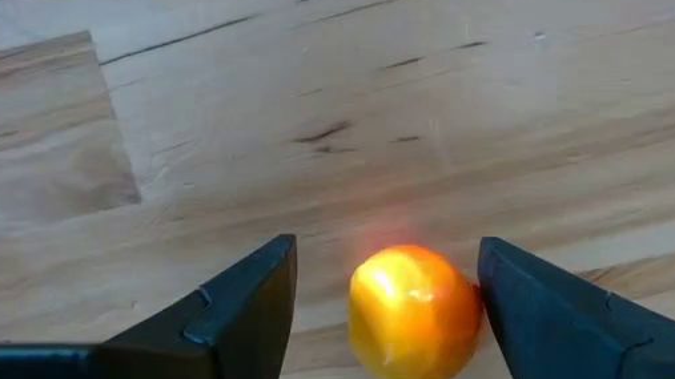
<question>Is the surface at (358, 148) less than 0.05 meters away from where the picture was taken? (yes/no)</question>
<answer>No</answer>
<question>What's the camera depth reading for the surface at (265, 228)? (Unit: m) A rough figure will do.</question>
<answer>0.11</answer>
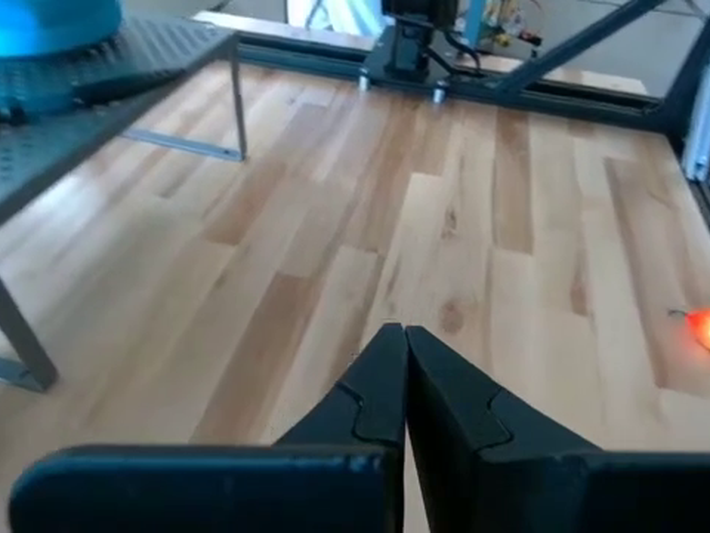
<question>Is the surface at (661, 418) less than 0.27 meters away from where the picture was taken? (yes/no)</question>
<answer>No</answer>
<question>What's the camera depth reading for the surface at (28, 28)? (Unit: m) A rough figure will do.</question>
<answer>0.34</answer>
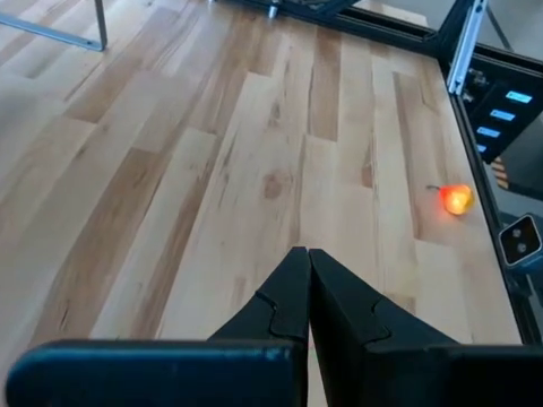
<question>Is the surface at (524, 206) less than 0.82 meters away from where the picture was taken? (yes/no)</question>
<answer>No</answer>
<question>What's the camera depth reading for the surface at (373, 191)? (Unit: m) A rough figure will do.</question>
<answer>0.41</answer>
